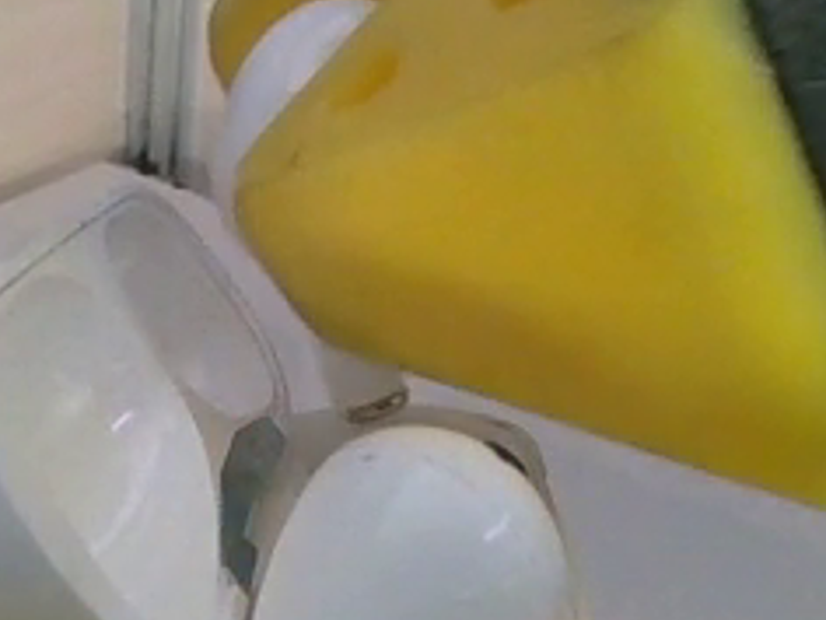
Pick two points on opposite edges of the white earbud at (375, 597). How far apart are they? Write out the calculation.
True span: about 1.5 cm
Edges: (257, 597), (565, 597)
Span in the image = 565 - 257 = 308 px
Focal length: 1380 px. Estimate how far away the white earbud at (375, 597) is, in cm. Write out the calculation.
Distance from the camera = focal length * true span / span in the image = 1380 * 1.5 / 308 = 6.7 cm
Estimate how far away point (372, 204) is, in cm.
7.2
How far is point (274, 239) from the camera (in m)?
0.080
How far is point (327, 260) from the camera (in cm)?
7.8
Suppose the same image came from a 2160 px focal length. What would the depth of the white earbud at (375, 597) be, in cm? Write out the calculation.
Distance from the camera = focal length * true span / span in the image = 2160 * 1.5 / 308 = 10.5 cm
